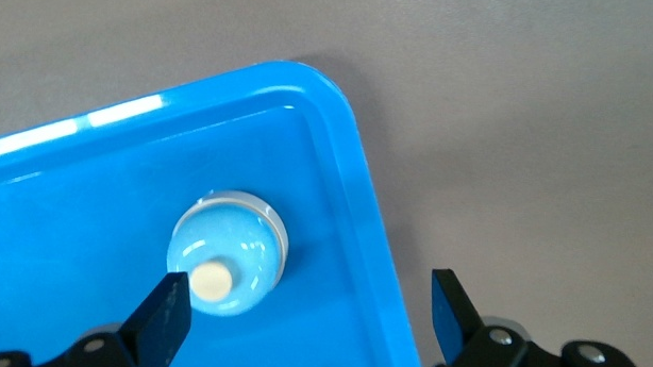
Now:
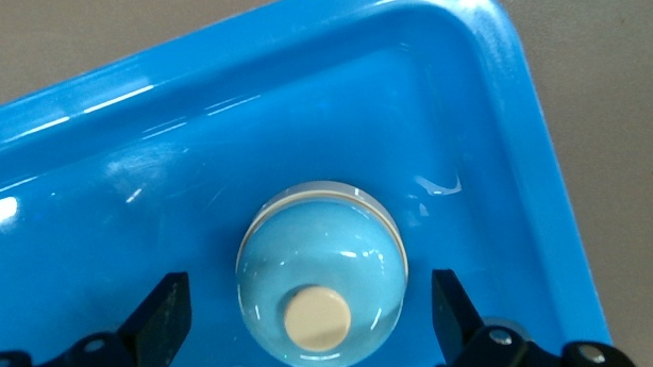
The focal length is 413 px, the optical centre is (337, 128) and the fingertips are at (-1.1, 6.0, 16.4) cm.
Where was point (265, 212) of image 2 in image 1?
[193, 208]
